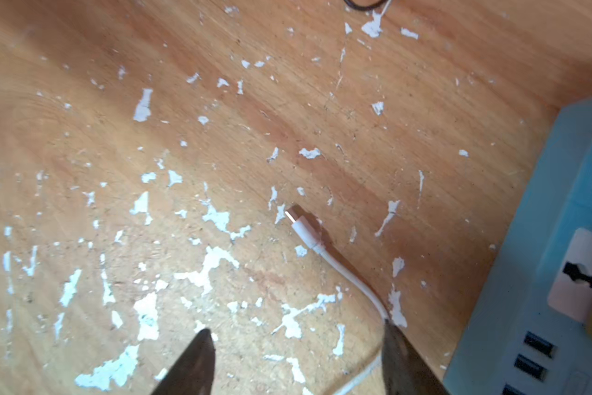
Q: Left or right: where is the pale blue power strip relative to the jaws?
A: Right.
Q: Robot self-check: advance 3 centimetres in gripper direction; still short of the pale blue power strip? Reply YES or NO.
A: NO.
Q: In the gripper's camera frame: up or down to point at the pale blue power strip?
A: Down.
